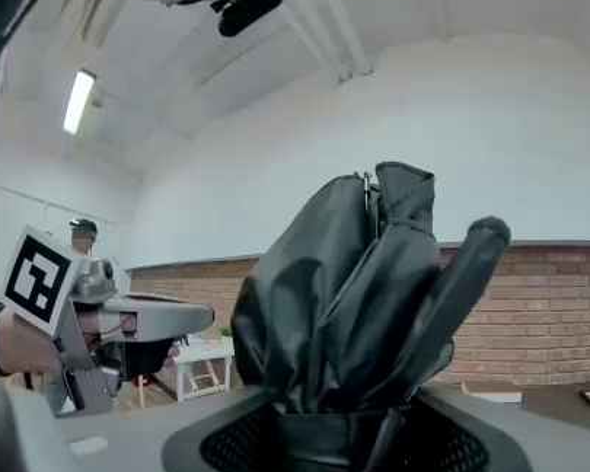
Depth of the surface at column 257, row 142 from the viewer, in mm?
About 1833 millimetres

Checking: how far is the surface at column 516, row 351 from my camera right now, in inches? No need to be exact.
About 21 inches

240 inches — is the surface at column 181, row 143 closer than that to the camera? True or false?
True

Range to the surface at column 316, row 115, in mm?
About 1525 millimetres

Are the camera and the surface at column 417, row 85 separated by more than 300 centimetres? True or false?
False

